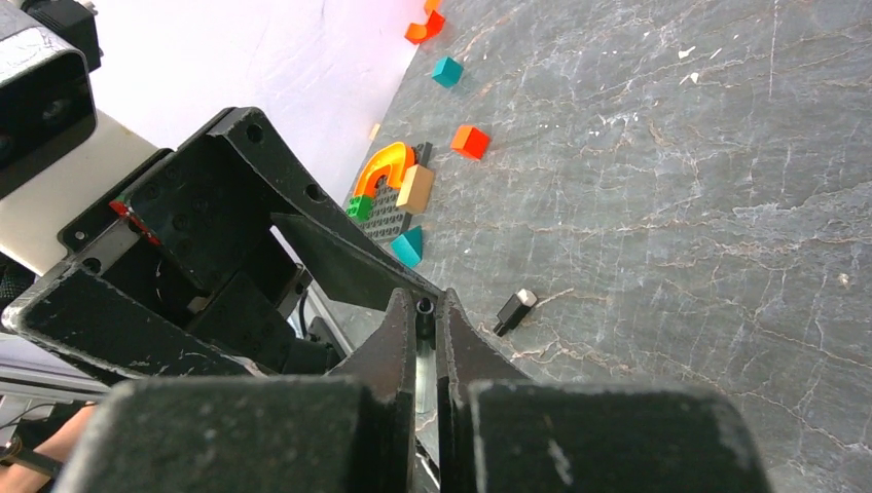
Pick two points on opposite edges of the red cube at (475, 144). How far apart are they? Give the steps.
Actual span: about 3.4 cm
Edges: (455, 134), (486, 150)
Span in pixels = sqrt((486 - 455)^2 + (150 - 134)^2) = 35 px
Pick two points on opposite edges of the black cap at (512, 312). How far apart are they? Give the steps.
Actual span: about 4.3 cm
Edges: (495, 333), (531, 291)
Span in pixels = sqrt((531 - 495)^2 + (333 - 291)^2) = 55 px
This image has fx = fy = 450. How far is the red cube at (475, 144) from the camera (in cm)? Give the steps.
Depth = focal length * actual span / span in pixels = 450 * 3.4 / 35 = 43.7 cm
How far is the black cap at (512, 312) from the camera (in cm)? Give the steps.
Depth = focal length * actual span / span in pixels = 450 * 4.3 / 55 = 35.2 cm
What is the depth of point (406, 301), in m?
0.129
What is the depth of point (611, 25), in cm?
37.0
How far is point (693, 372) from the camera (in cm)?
22.6
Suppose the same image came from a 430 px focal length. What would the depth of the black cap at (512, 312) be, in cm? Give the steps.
Depth = focal length * actual span / span in pixels = 430 * 4.3 / 55 = 33.6 cm
